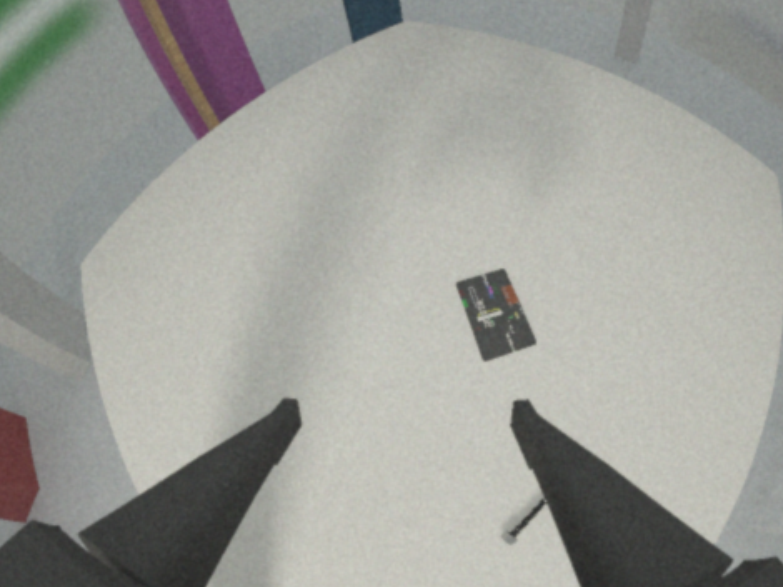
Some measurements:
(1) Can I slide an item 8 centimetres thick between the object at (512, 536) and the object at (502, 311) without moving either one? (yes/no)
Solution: Yes
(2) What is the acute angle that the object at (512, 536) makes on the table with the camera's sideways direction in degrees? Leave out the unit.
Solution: 43
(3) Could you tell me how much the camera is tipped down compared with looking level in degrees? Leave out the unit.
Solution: 61
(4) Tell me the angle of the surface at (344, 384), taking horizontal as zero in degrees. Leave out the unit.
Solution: 0
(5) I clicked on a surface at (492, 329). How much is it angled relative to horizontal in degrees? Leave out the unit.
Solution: 0
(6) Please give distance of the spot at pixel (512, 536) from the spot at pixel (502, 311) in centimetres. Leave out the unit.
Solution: 20
